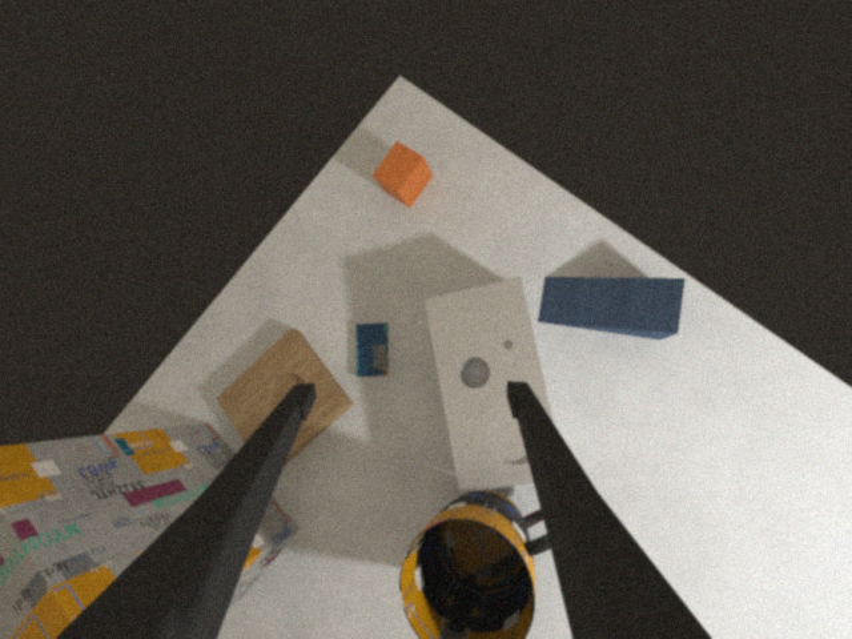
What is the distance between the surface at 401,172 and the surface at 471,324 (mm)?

about 180 mm

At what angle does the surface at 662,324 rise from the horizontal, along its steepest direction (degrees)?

about 27°

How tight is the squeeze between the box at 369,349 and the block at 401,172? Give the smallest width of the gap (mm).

about 131 mm

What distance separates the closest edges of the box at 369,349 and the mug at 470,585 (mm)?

about 138 mm

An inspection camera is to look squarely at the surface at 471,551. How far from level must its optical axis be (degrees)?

about 90°

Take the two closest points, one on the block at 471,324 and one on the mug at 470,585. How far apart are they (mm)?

about 6 mm

